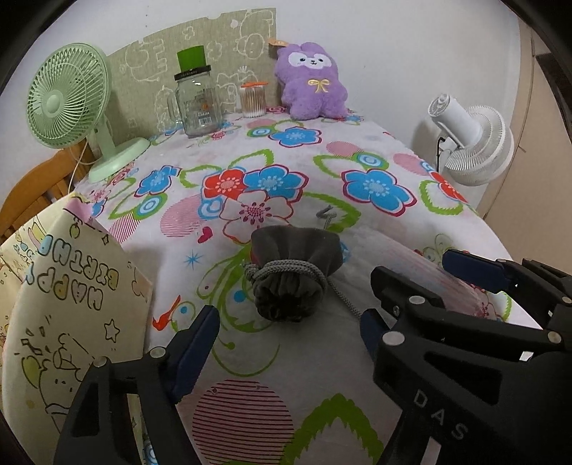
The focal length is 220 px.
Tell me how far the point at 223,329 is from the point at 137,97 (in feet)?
1.93

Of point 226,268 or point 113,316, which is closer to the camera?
point 113,316

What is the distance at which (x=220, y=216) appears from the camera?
19.7cm

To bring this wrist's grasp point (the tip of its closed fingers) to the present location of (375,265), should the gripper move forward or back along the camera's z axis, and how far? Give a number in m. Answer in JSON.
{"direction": "forward", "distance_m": 0.020}

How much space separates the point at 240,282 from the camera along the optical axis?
151 mm

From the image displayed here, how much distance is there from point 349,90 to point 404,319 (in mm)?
608

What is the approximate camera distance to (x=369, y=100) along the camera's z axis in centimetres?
48.5

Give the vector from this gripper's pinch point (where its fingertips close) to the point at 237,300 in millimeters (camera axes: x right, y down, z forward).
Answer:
(-34, -1, 11)

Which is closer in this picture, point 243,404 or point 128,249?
point 243,404

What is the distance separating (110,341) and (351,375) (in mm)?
136

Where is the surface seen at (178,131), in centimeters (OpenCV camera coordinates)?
(-25.9, -28.0, 41.9)

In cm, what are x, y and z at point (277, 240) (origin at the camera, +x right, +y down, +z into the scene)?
(-0.6, -0.6, 12.9)

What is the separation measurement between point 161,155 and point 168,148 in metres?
0.03

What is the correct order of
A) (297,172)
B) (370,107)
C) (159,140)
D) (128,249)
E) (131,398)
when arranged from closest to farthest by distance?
(131,398) < (128,249) < (297,172) < (159,140) < (370,107)

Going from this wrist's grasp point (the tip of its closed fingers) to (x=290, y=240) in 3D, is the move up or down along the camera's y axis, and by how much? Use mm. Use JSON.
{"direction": "up", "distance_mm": 40}

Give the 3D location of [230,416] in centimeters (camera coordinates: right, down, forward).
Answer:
(-3.2, 9.2, 9.3)

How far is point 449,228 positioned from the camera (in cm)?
17.3

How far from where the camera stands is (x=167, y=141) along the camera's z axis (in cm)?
38.4

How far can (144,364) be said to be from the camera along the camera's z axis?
0.193ft

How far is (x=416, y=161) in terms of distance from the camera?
260mm

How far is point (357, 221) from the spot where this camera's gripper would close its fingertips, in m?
0.10

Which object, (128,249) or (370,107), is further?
(370,107)

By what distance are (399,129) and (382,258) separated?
2.086ft

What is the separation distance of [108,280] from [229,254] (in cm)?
9.4

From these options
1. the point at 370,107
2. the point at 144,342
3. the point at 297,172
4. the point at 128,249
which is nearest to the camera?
the point at 144,342

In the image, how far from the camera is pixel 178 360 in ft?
0.21

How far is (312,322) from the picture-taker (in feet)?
0.42
